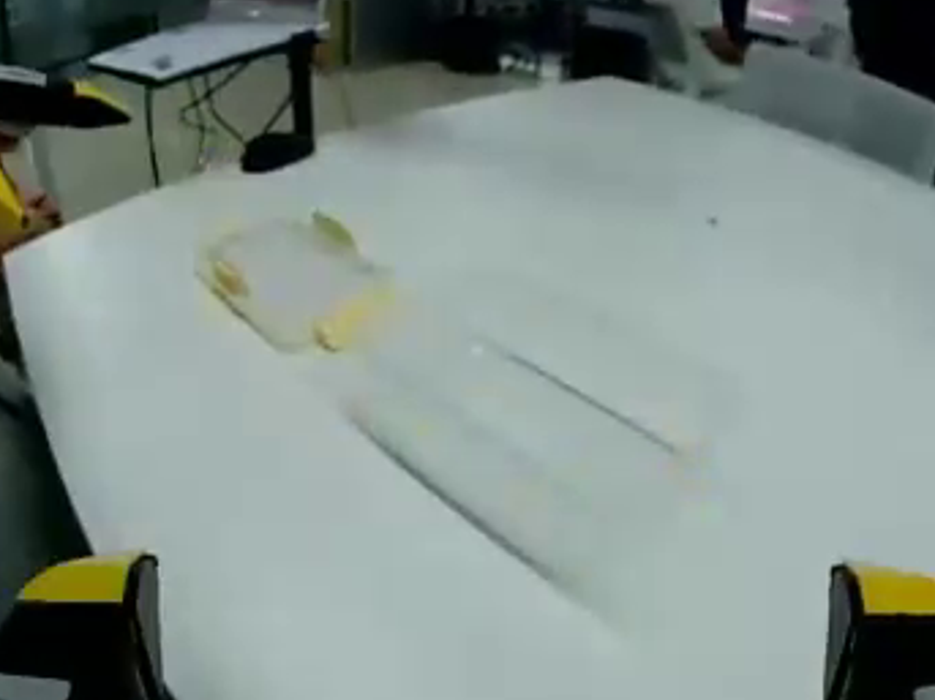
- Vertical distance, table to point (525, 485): 0.0 cm
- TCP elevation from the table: 11.4 cm
